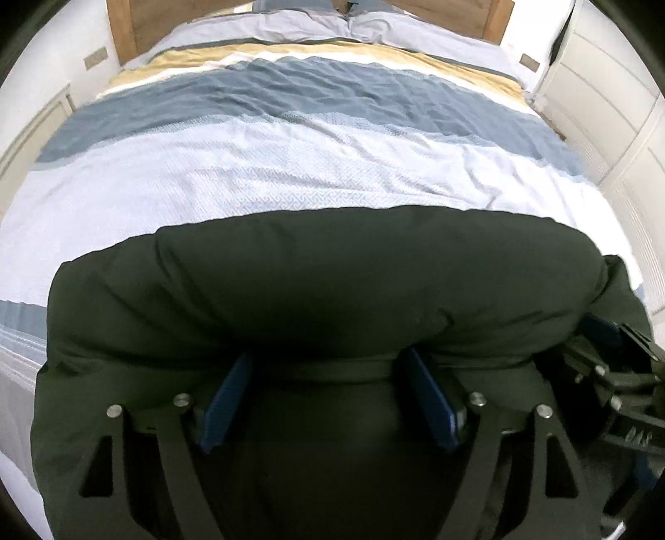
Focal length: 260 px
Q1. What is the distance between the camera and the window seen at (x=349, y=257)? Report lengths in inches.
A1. I'd need a view that shows the window, and this one doesn't.

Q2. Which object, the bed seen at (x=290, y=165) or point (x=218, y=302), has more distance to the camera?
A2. the bed seen at (x=290, y=165)

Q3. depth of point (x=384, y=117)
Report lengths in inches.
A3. ~13.0 inches

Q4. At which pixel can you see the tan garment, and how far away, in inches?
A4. This photo doesn't show any tan garment.

